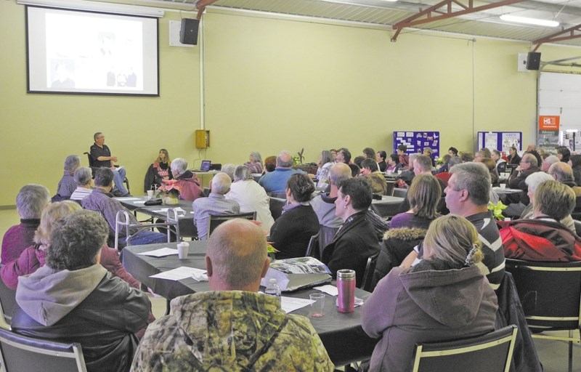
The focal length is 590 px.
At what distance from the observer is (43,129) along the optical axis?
38.0 ft

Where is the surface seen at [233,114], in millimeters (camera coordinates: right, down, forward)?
(-1294, -1624, 13336)

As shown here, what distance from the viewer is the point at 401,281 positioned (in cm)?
205

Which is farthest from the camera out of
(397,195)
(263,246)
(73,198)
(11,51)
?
(11,51)

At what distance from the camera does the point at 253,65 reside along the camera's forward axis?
1349 centimetres

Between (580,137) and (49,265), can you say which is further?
(580,137)

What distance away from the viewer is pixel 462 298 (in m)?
2.04

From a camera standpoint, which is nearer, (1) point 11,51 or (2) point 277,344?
(2) point 277,344

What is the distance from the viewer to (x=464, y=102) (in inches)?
653

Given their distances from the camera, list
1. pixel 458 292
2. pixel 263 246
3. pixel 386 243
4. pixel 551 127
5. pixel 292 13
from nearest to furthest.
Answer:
pixel 263 246, pixel 458 292, pixel 386 243, pixel 292 13, pixel 551 127

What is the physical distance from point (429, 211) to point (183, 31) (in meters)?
9.65

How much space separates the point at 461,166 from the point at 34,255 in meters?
2.40

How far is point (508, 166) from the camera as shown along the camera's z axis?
13.6m

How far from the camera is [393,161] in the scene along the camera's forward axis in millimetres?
12336

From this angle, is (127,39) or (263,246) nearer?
(263,246)

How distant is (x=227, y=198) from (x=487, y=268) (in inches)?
135

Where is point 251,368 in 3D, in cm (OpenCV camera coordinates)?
(-9, 41, 131)

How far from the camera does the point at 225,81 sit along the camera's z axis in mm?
13188

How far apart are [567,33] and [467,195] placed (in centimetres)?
1651

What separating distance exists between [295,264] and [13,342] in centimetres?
147

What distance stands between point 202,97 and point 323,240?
846 cm

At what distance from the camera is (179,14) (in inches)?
496

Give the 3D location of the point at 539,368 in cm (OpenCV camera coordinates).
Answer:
(111, 81, 261)
